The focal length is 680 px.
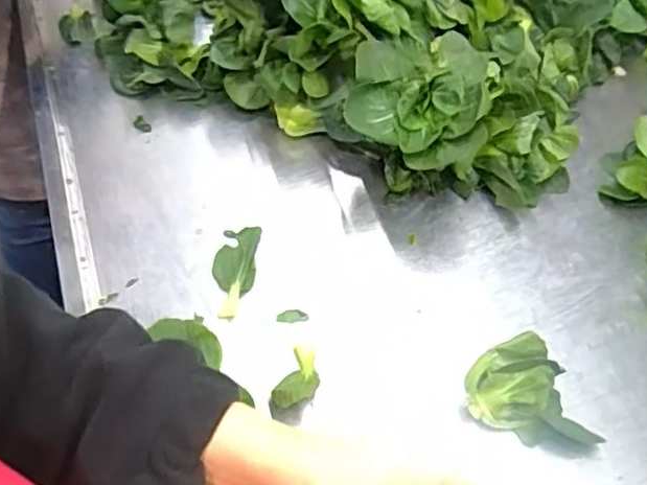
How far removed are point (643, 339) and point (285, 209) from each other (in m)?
0.360

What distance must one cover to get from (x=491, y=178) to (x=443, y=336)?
172 millimetres

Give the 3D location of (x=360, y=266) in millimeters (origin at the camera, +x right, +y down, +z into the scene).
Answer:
(35, 23, 654)

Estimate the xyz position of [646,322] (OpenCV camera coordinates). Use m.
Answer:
(0.303, 0.075, 0.628)

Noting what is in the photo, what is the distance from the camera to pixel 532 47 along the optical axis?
2.346 feet

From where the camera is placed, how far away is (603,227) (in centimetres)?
68.4

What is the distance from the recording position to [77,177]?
27.46 inches

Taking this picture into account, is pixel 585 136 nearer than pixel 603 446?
No

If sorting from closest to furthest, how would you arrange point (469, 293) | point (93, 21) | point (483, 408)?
point (483, 408) < point (469, 293) < point (93, 21)

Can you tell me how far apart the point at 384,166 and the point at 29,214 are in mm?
640

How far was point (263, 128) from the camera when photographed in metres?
0.735

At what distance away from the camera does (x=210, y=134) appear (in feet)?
2.402

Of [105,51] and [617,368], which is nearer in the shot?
[617,368]

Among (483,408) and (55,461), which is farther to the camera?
(483,408)

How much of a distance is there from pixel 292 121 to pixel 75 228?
0.238 m

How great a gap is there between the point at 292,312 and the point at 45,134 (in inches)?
12.09

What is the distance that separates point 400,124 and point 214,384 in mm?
341

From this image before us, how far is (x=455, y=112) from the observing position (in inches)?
24.27

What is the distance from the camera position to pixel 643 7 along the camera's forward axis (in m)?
0.782

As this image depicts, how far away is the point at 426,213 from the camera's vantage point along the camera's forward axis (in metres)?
0.683

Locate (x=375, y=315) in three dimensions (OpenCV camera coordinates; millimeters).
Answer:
(48, 67, 625)

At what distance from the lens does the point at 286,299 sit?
2.050ft

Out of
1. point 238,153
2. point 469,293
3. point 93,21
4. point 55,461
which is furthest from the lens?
point 93,21
